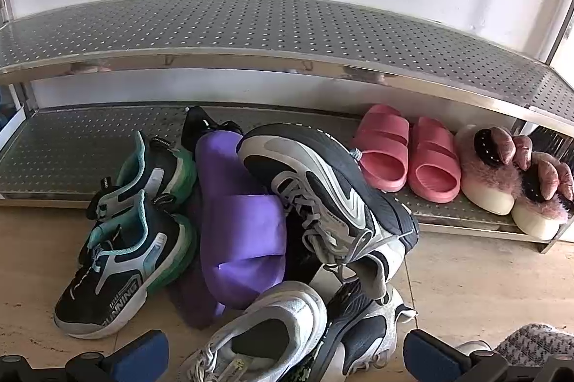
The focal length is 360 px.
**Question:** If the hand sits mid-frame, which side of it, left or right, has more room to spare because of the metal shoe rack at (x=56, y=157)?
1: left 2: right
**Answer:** 2: right

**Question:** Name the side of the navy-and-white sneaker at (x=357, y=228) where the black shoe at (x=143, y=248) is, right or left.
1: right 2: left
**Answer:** 2: left

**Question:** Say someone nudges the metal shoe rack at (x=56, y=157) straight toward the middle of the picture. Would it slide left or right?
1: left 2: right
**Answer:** 2: right

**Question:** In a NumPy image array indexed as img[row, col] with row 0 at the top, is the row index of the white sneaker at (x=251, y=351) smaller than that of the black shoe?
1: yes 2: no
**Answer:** 2: no

